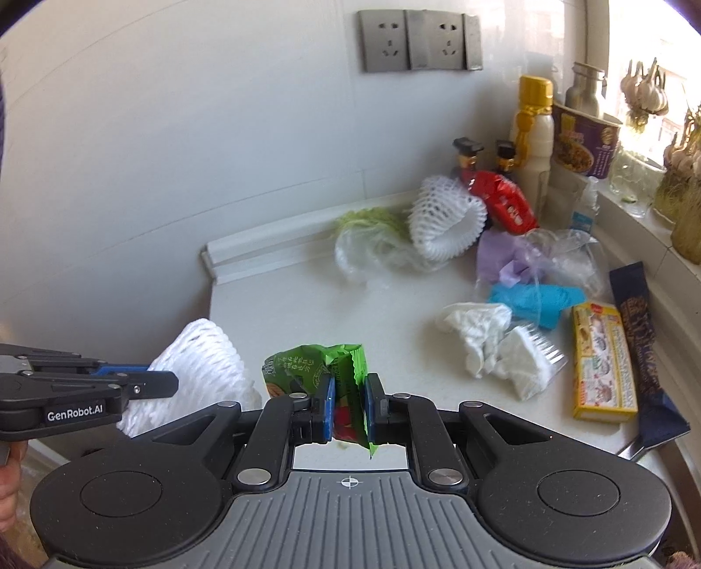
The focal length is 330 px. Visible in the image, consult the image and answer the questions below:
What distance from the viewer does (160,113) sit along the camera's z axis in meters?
0.295

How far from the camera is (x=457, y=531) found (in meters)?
0.042

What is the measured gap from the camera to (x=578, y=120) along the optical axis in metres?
0.324

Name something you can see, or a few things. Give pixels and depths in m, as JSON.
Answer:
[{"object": "crumpled green snack wrapper", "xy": [316, 366], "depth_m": 0.119}]

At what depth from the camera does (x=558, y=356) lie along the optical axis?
0.283 metres

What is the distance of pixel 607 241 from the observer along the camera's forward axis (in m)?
0.347

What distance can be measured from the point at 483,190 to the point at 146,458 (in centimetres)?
40.1

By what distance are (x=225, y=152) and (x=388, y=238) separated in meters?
0.241

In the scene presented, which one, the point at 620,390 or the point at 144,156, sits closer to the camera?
the point at 620,390

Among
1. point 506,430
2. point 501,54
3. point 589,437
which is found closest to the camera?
point 506,430

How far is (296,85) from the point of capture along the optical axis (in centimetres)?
31.9

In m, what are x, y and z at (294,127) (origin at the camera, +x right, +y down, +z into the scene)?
(-0.075, -0.222, 0.358)

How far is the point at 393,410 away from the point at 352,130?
38.6cm

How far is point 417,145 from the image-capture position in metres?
0.412

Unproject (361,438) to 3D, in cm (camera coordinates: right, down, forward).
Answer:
(0.3, 5.0, 11.5)

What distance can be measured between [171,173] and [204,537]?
1.438 feet

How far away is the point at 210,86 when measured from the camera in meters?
0.292

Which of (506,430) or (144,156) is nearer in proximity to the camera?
(506,430)
